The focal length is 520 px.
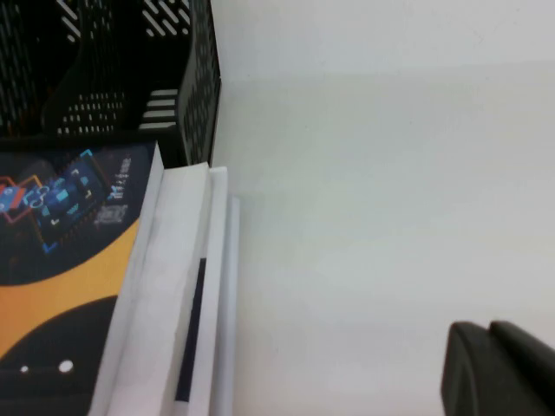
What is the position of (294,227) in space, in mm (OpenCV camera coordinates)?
(14, 6, 385)

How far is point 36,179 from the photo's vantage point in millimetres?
305

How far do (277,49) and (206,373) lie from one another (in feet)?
1.427

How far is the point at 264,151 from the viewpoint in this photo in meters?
0.470

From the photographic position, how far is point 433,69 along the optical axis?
1.934ft

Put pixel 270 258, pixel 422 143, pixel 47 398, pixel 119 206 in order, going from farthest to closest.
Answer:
pixel 422 143
pixel 270 258
pixel 119 206
pixel 47 398

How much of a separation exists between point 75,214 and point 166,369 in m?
0.113

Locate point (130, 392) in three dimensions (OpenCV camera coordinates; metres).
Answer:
(-0.056, 0.066, 0.203)

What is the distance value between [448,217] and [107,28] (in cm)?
32.5

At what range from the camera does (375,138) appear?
0.480 metres

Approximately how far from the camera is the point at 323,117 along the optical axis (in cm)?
51.4

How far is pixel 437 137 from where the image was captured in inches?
18.82

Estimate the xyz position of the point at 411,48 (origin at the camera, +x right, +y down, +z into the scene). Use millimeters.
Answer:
(148, -187, 578)

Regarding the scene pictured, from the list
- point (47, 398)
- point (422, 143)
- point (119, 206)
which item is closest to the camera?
point (47, 398)

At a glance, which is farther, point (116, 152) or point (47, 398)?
point (116, 152)

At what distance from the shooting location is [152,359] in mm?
214

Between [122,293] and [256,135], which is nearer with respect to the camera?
[122,293]

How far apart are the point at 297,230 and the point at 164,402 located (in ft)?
0.653

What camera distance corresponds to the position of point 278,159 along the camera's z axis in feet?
1.502

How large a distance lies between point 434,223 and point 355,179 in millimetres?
76

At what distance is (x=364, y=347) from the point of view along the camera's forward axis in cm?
30.0

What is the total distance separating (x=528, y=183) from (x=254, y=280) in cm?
23.7

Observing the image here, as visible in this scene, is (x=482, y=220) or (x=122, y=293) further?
(x=482, y=220)
